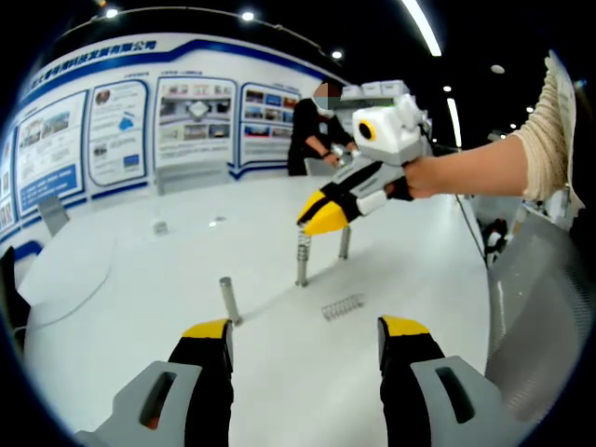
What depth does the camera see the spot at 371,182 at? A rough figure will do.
It's about 20 cm away.
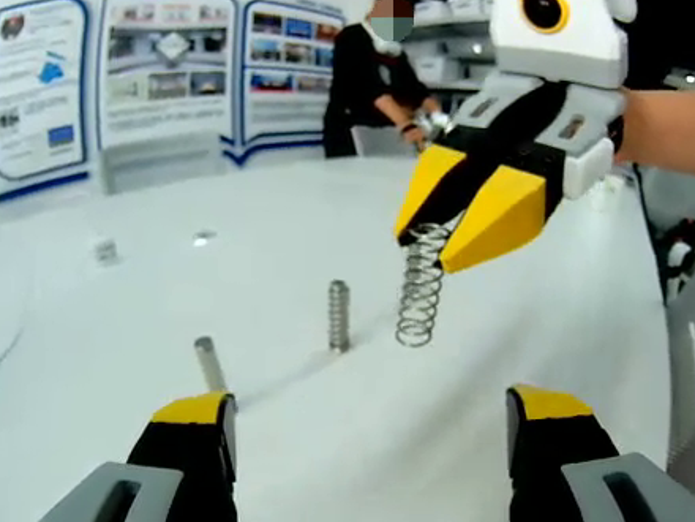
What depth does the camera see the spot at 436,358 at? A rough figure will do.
It's about 25 cm away.
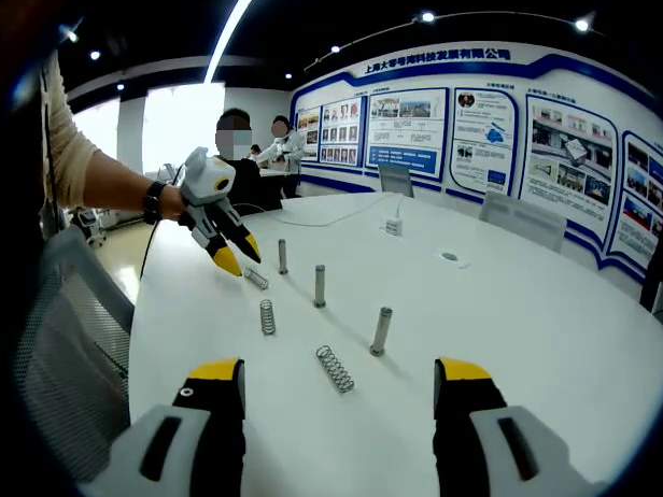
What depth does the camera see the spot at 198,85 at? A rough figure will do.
It's about 299 cm away.
